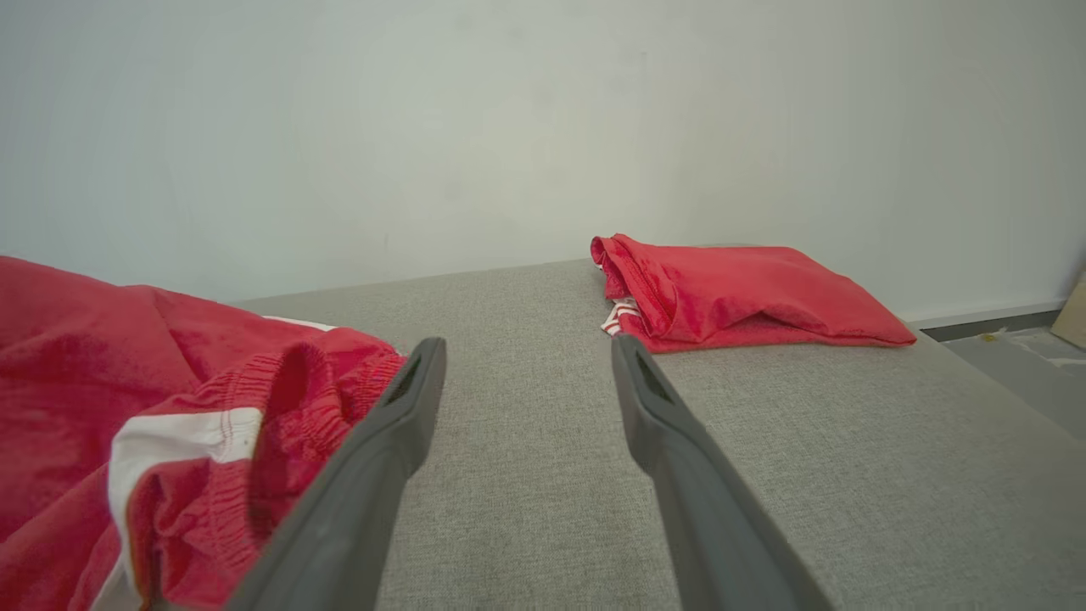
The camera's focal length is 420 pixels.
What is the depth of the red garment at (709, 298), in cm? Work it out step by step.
True size: about 21.2 cm
Opposite edges: (605, 290), (891, 313)
Apparent size = sqrt((891 - 605)^2 + (313 - 290)^2) = 287 px
Distance from the camera = focal length * true size / apparent size = 420 * 21.2 / 287 = 31.0 cm
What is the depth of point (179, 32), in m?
0.471
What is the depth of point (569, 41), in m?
0.514
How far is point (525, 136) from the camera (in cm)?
56.1
